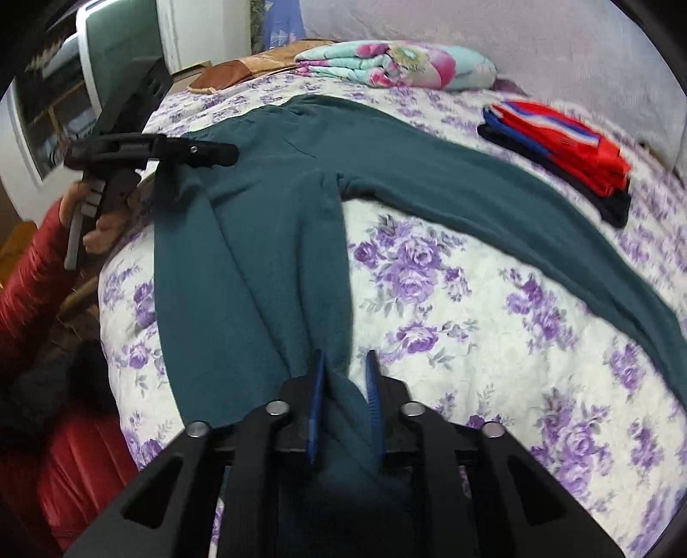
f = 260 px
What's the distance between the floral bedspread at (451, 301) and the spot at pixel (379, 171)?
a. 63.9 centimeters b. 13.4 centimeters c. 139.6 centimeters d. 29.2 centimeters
b
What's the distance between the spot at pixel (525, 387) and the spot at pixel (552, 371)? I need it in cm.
2.4 centimeters
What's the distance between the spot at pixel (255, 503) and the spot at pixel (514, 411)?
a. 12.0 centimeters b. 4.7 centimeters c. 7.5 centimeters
a
